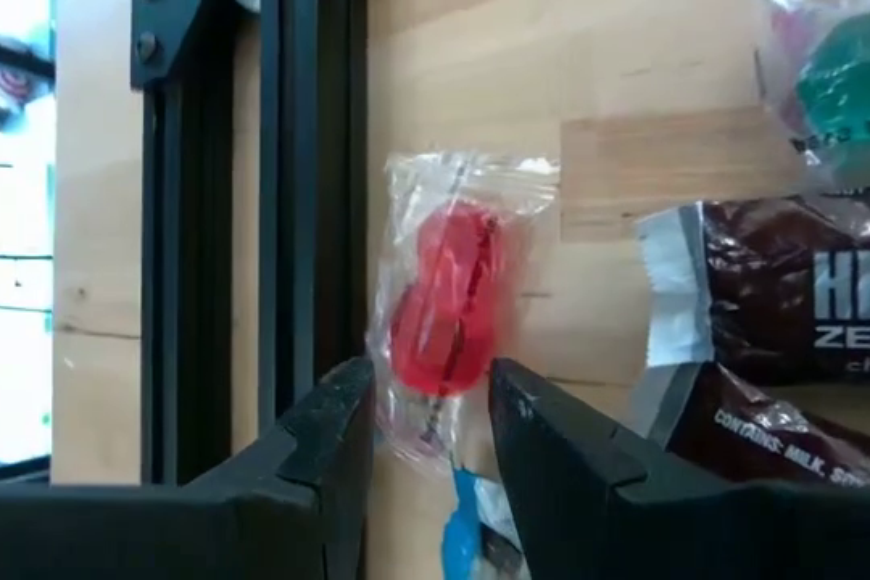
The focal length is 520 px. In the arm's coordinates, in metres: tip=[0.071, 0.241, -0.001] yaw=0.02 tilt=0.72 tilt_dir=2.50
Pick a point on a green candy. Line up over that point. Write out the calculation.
Green candy: at (845, 73)
Spot straight below the gripper: (455, 383)
Offset right in the picture ≈ 0.068 m
Offset up in the picture ≈ 0.049 m
Picture right, in the arm's axes = (cos(yaw), sin(yaw)) = (cos(0.02), sin(0.02)) = (1.000, 0.020)
Picture up, in the arm's axes = (-sin(yaw), cos(yaw)) = (-0.020, 1.000)
Move = offset right × picture right + offset up × picture up = 0.068 × (1.000, 0.020) + 0.049 × (-0.020, 1.000) = (0.067, 0.050) m
Target = tip + move = (0.071, 0.241) + (0.067, 0.050) = (0.138, 0.291) m
Distance to move = √(0.067² + 0.050²) = 0.084 m
Lined up before the move (within 0.02 m)? 0.084 ≥ 0.02, so no
